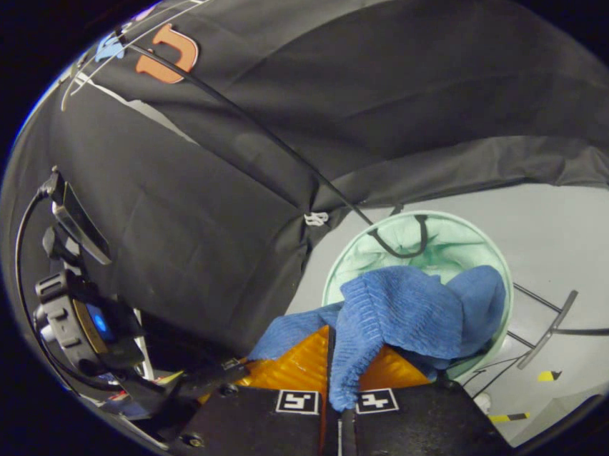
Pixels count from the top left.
Is distance camera to pixel (384, 234) smaller than 16 centimetres? (yes/no) Answer: no
From the camera, how far is pixel (326, 255) (cm)? Answer: approximately 107.5 centimetres
Which one is farther, camera-wise: pixel (314, 262) or pixel (210, 124)? Answer: pixel (314, 262)
Range to pixel (402, 208) (cm)? Answer: approximately 83.7 centimetres
Between pixel (255, 288) and pixel (355, 196), which is nearer the lens? Answer: pixel (355, 196)
How far from pixel (314, 262) is pixel (326, 255) (cm)? Answer: approximately 8.5 centimetres
Not the pixel distance, the real one: how far is pixel (210, 124) from pixel (255, 288) (cm)? Answer: approximately 92.8 centimetres
